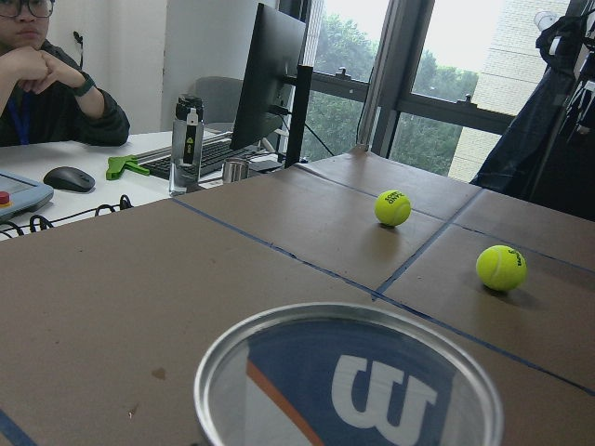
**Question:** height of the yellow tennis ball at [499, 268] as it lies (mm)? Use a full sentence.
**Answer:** The yellow tennis ball at [499, 268] stands 62 millimeters high.

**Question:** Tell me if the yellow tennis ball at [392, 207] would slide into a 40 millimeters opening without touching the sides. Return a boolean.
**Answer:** False

